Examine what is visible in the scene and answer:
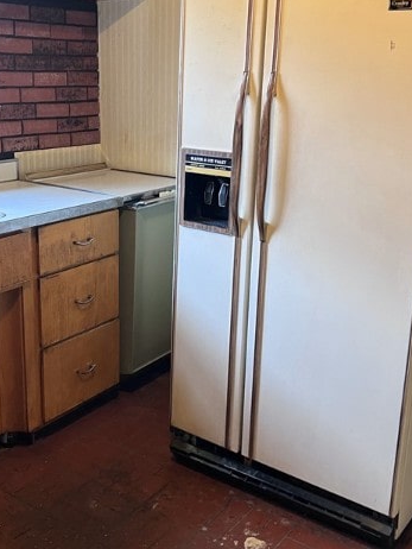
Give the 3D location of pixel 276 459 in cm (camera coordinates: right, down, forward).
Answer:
(24, 63, 228)

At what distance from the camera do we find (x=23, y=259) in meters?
2.33

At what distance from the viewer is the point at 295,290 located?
210 cm

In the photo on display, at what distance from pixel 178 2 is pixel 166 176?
0.82 meters

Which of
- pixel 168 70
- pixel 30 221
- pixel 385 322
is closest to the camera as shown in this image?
pixel 385 322

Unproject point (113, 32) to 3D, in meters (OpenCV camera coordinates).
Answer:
(-0.47, -1.23, 3.24)

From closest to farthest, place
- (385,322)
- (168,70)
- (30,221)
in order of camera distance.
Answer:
1. (385,322)
2. (30,221)
3. (168,70)

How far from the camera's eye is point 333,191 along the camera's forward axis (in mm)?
1948

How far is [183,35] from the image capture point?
2107 millimetres

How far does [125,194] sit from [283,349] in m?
1.03

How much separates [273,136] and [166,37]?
4.40ft

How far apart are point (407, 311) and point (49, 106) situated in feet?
6.54

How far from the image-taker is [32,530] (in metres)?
2.11

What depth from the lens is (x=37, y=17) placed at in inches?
115

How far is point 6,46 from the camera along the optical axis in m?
2.81

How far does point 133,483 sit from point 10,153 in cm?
156

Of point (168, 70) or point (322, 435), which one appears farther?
point (168, 70)

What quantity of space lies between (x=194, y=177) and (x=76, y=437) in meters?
1.17

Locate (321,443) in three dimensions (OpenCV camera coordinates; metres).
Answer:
(0.37, 0.55, 2.17)

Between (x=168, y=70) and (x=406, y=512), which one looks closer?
(x=406, y=512)

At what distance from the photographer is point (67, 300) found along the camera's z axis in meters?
2.56

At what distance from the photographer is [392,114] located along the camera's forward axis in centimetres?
180
